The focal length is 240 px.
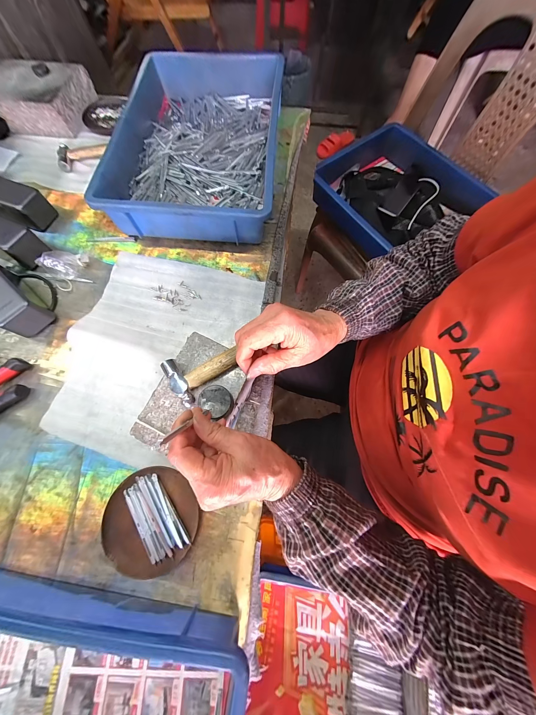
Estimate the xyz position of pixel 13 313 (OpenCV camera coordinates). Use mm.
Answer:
(-366, -63, 339)

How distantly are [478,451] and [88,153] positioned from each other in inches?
31.81

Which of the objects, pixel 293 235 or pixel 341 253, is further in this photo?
pixel 293 235

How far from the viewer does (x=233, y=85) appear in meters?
0.547

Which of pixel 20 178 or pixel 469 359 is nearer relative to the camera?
pixel 469 359

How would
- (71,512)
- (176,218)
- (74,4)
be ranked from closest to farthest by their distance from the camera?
(71,512) → (176,218) → (74,4)

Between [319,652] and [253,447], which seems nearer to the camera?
[253,447]

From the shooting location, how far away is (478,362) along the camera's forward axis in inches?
7.69

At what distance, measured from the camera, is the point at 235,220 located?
0.370 m

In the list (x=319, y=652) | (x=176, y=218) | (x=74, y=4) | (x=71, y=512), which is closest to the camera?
(x=71, y=512)

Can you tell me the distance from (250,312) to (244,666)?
1.287 feet

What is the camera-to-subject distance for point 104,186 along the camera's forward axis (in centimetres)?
38.7

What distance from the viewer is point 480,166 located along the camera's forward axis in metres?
0.585

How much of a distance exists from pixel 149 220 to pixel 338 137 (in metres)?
1.543

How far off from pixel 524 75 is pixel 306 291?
2.367 feet

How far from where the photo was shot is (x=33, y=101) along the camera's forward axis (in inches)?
19.13

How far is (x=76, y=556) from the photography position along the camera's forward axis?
0.961 ft

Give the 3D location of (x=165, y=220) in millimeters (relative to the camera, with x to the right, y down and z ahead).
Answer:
(-169, -228, 391)

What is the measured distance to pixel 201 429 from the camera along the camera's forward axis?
22.0cm

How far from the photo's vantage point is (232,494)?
0.628ft

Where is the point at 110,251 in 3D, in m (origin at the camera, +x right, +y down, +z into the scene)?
(-0.287, -0.194, 0.430)

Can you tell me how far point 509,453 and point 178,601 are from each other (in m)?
0.374

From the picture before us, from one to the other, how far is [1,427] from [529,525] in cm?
58.2
